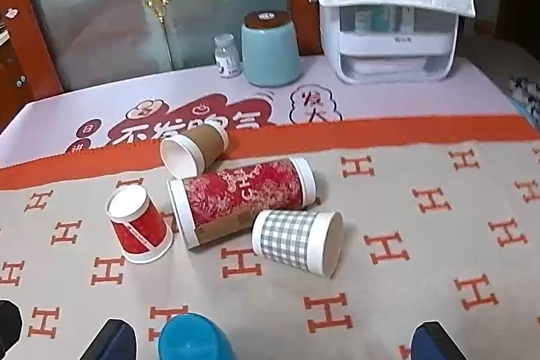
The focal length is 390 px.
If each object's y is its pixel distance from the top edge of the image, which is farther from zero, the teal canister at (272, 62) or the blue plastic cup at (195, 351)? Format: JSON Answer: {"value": "the blue plastic cup"}
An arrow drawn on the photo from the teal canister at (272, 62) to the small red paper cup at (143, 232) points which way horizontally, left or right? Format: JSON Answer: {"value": "left"}
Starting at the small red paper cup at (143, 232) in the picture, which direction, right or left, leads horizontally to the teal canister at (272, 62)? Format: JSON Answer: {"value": "right"}
